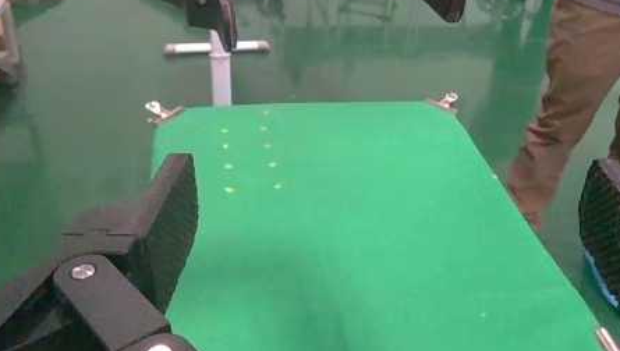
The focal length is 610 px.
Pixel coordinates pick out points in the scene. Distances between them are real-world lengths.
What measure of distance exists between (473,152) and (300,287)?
443mm

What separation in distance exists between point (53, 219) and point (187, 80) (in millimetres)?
956

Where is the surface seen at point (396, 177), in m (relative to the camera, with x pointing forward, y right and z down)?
(1.037, 0.149, 0.003)

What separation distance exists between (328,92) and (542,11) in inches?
65.30

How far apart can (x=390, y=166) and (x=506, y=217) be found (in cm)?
22.3

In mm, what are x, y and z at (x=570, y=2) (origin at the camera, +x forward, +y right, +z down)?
(1410, 634, -421)

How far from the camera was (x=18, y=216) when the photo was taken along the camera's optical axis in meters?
1.918

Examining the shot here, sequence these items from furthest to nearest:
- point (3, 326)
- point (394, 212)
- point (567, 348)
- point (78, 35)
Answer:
point (78, 35) > point (394, 212) > point (567, 348) > point (3, 326)

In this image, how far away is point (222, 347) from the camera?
29.94 inches

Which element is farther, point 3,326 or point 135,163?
point 135,163

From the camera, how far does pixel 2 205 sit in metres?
1.962

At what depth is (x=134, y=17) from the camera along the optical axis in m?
3.238

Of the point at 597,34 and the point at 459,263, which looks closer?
the point at 459,263

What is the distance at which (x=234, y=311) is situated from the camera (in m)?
0.810

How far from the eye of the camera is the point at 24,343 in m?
0.097

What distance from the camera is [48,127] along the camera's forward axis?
2343 mm

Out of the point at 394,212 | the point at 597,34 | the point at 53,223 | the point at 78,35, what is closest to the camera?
the point at 394,212

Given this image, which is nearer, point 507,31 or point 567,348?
point 567,348

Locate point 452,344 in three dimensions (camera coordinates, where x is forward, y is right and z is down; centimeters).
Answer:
(75.2, 17.7, 20.9)

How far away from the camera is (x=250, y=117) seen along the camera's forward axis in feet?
3.966

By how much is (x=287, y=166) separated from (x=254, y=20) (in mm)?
2702

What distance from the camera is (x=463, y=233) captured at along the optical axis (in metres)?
0.916

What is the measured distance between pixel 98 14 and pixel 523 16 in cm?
242.9
